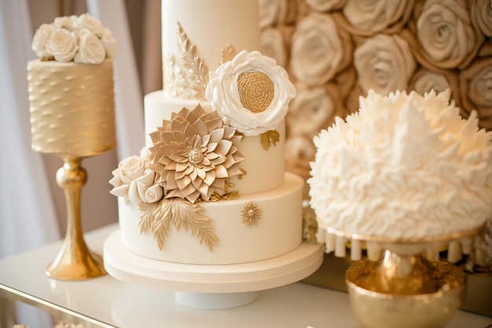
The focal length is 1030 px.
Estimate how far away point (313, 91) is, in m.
1.742
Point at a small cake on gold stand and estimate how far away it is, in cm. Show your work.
Location: (72, 120)
Endpoints: (72, 16), (75, 278)
Apparent size = sqrt((75 - 72)**2 + (278 - 16)**2) = 262 px
Real size ~ 40.9 cm
Distance = focal length * real size / apparent size = 1030 * 40.9 / 262 = 160.8 cm
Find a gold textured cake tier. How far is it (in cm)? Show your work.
Location: (71, 107)
Endpoints: (58, 62), (86, 156)
Apparent size = sqrt((86 - 58)**2 + (156 - 62)**2) = 98 px
Real size ~ 15.2 cm
Distance = focal length * real size / apparent size = 1030 * 15.2 / 98 = 159.8 cm
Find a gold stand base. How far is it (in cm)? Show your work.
Location: (75, 240)
Endpoints: (70, 156), (76, 279)
Apparent size = sqrt((76 - 70)**2 + (279 - 156)**2) = 123 px
Real size ~ 19.8 cm
Distance = focal length * real size / apparent size = 1030 * 19.8 / 123 = 165.8 cm
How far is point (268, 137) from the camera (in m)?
1.473
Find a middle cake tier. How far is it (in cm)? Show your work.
Location: (249, 147)
Endpoints: (144, 98), (282, 175)
Apparent size = sqrt((282 - 144)**2 + (175 - 98)**2) = 158 px
Real size ~ 22.8 cm
Distance = focal length * real size / apparent size = 1030 * 22.8 / 158 = 148.6 cm
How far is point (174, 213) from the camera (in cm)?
142.9
